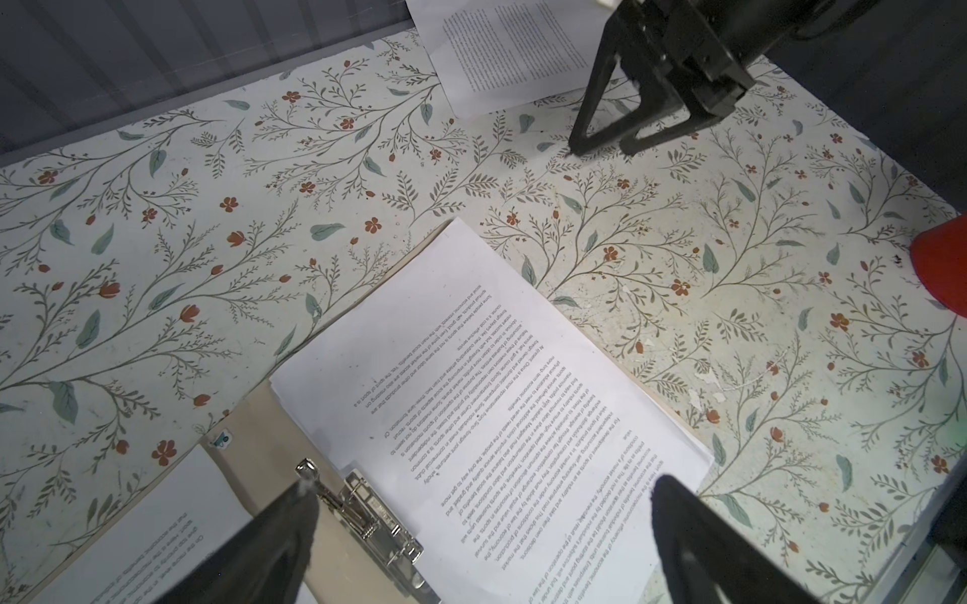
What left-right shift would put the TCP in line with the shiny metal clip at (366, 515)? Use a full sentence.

The lateral offset of the shiny metal clip at (366, 515) from the gripper fingertips is 8 cm left.

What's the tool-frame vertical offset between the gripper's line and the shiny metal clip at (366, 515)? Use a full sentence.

In gripper coordinates, the vertical delta from the gripper's pointing axis to the shiny metal clip at (366, 515) is 15 cm down.

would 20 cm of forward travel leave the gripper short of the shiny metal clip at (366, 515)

no

